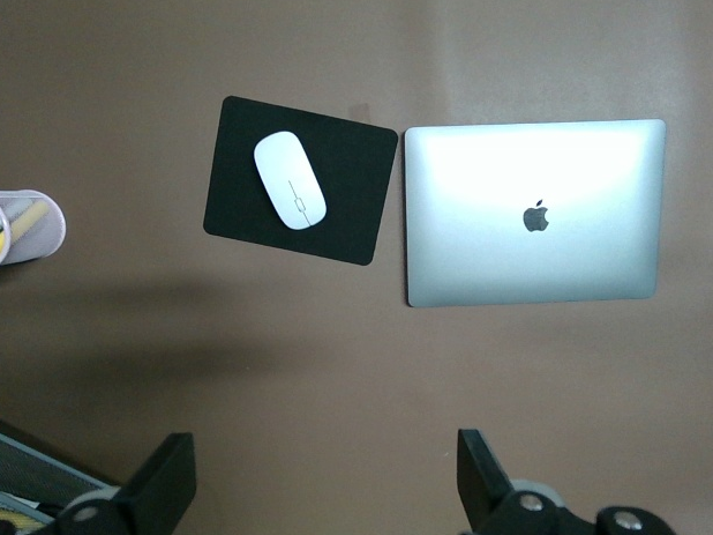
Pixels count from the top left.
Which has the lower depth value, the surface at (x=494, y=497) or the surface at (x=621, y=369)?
the surface at (x=494, y=497)
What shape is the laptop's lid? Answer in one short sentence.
It is a rectangle with rounded corners.
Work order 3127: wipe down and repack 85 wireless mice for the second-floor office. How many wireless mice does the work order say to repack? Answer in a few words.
85 wireless mice
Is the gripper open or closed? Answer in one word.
Open
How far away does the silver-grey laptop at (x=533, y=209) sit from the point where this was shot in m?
0.526 m
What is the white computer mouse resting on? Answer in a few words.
A black mouse pad
